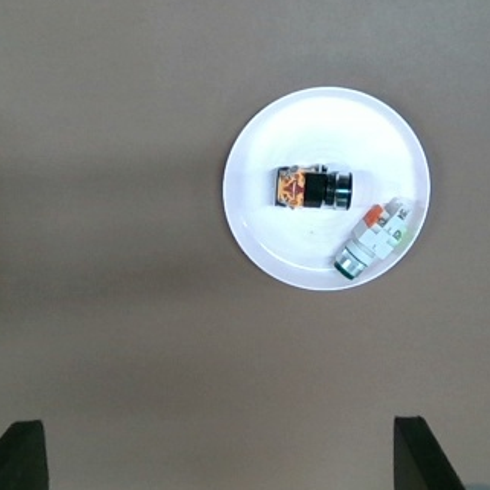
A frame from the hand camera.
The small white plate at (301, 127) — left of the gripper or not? No.
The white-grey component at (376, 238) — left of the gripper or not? No.
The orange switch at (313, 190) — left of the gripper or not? No.
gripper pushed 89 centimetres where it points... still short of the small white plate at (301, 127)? No.
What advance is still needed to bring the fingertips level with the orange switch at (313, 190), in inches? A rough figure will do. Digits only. 14
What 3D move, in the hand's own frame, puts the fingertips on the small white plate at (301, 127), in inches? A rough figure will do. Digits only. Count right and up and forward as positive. (2, 4, 15)
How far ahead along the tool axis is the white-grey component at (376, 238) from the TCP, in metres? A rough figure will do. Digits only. 0.36
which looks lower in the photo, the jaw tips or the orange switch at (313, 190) The jaw tips.
